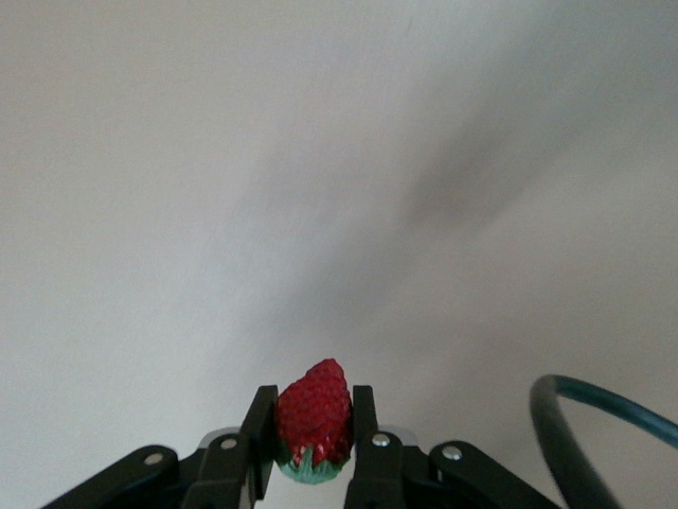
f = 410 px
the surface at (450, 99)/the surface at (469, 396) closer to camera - The surface at (450, 99)
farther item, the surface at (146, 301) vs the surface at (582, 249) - The surface at (146, 301)
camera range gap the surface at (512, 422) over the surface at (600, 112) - 3 in
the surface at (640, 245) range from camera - 9 in
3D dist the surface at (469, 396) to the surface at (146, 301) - 9 in
